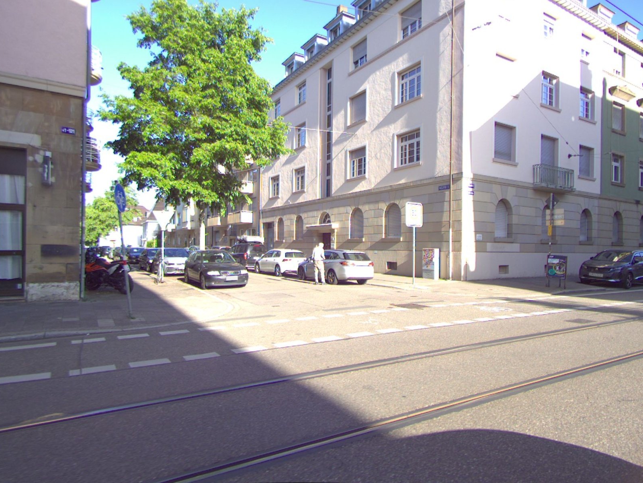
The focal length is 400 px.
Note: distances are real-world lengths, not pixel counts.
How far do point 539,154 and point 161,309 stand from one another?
2124cm

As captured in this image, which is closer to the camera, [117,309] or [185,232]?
[117,309]

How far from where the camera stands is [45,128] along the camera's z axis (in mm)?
9580

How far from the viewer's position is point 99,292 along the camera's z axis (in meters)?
11.2

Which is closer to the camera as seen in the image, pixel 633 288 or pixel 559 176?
pixel 633 288

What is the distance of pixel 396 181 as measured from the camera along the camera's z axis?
70.3 feet

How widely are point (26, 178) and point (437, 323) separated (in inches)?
396

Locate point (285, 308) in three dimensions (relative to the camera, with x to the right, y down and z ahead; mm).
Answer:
(-883, 1557, 9616)

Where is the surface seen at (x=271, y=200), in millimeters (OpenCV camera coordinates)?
(-4374, -3457, 34373)

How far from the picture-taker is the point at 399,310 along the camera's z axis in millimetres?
9314

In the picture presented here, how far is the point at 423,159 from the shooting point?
65.4ft

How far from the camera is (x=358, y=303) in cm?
1027

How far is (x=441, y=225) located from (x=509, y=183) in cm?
441

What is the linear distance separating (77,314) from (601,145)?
29.3 metres

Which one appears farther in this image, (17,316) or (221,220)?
(221,220)

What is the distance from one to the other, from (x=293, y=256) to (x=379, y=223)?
5287 millimetres

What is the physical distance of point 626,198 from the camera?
89.2 ft

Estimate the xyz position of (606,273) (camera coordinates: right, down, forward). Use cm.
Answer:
(1262, 134, 1821)

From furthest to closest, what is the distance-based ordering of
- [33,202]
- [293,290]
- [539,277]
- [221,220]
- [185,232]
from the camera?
[185,232] → [221,220] → [539,277] → [293,290] → [33,202]

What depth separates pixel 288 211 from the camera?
3174cm

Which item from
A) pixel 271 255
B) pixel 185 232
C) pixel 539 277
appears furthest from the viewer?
pixel 185 232

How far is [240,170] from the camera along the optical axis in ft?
134

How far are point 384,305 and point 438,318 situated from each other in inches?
75.3
